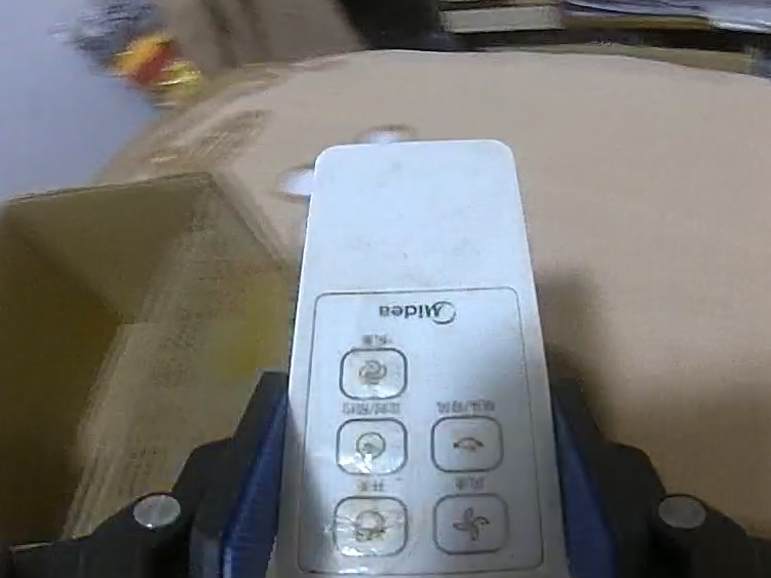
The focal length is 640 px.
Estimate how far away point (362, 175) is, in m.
0.152
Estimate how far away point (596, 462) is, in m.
0.091
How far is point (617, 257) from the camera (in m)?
0.274
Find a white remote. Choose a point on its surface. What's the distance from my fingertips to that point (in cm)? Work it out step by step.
Where the fingertips would meet: at (422, 404), depth ~ 12.9 cm
White remote: at (422, 503), depth ~ 10.6 cm
Forward = object depth - fingertip depth = 10.6 - 12.9 = -2.3 cm
Right of the fingertips ~ 0.0 cm
Down from the fingertips ~ 1.3 cm
Straight-line distance = sqrt(forward**2 + right**2 + down**2) = sqrt((-2.3)**2 + 0.0**2 + 1.3**2) = 2.6 cm
